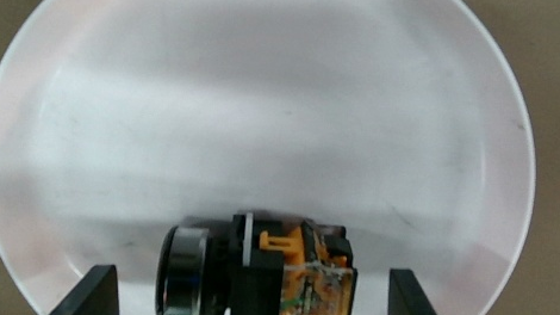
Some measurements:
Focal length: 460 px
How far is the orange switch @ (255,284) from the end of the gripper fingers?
The distance from the fingertips to the orange switch @ (255,284) is 0.013 meters.

